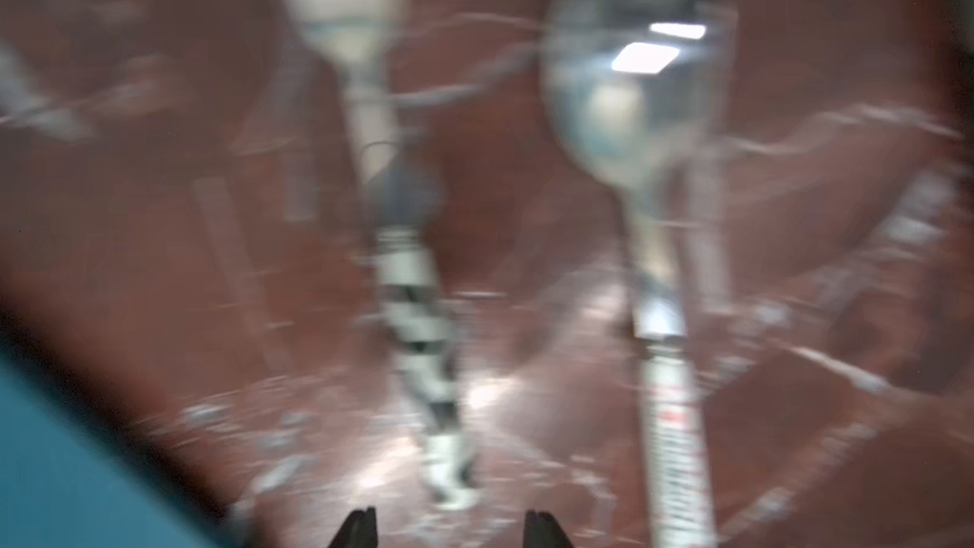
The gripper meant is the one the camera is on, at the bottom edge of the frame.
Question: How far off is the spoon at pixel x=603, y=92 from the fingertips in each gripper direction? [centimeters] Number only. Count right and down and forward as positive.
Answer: [3.5, -8.6, 4.2]

